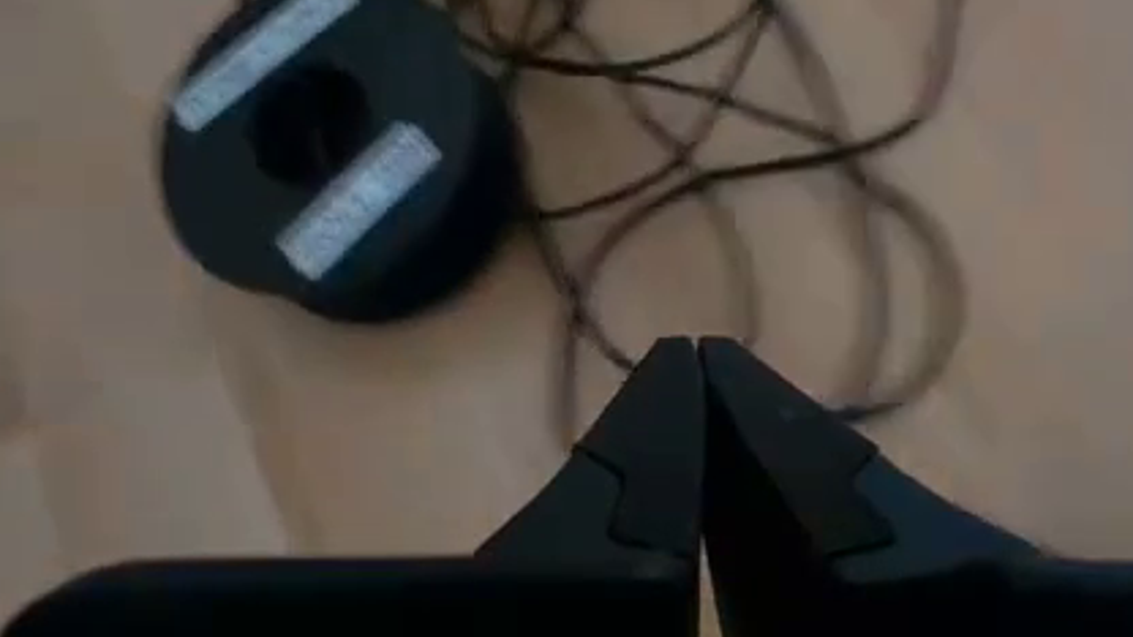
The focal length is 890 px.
I'm curious how wide the spool located at [341, 148] is. In cm, please. 6.5 cm.
What's the camera depth reading for the spool located at [341, 148] (cm)? 17.1 cm.
